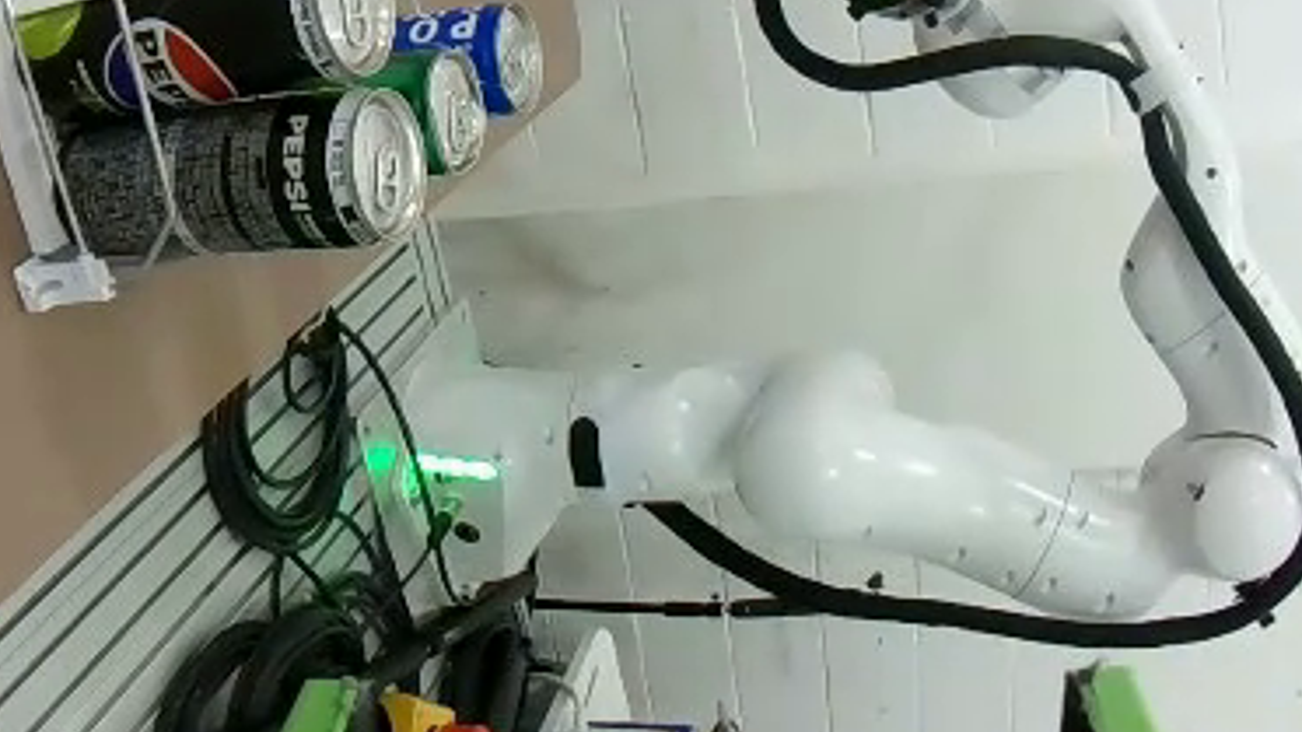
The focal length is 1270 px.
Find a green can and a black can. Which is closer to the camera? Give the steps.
Green can: pixel (439, 85), depth ≈ 48.9 cm
Black can: pixel (292, 173), depth ≈ 41.7 cm
Comparison: 41.7 < 48.9
Answer: black can
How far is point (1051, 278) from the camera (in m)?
1.875
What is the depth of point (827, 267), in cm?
199.9
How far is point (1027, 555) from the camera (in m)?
0.851
